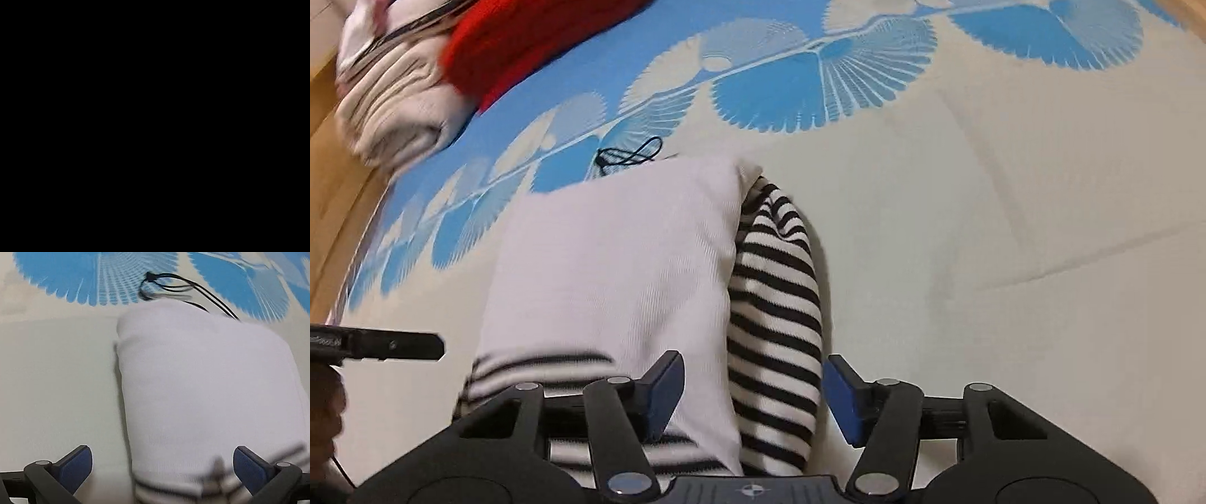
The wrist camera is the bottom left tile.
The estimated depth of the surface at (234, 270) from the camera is 474 mm.
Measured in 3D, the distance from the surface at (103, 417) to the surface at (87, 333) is 94 mm.
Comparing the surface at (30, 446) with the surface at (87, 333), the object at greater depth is the surface at (87, 333).
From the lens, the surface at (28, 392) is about 217 mm away.
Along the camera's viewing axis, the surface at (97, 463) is 217 mm out.
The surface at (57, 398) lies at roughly 228 mm from the camera.
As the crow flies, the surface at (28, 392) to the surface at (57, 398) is 30 mm.
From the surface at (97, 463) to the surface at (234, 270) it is 449 mm.
